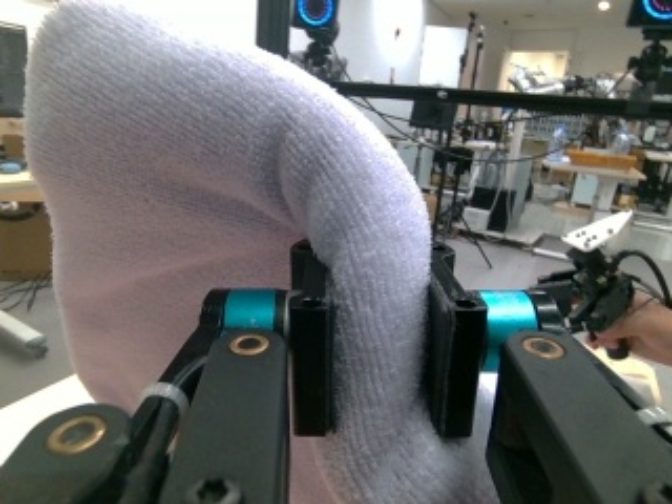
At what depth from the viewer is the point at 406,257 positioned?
8.6cm

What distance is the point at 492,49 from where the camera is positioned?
4333mm

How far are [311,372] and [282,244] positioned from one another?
3.7cm

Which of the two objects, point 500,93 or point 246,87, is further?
point 500,93

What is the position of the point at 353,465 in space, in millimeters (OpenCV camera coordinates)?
(3, 38, 82)

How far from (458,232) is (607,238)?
120.92 inches

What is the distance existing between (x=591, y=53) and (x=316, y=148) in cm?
508.8

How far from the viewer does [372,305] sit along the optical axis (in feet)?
0.272

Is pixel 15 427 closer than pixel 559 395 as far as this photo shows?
No

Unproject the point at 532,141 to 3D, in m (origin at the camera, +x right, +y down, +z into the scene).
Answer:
(1.596, -0.899, 3.744)

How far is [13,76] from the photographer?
1.593 m

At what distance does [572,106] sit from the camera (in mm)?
1080

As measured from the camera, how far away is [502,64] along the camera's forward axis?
14.323ft

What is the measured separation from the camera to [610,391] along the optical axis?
0.062m

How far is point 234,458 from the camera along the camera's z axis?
0.050m

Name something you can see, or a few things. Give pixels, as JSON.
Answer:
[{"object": "thick terry towel", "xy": [196, 211]}]

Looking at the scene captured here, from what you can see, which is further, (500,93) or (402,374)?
(500,93)

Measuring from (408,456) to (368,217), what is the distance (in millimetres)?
44
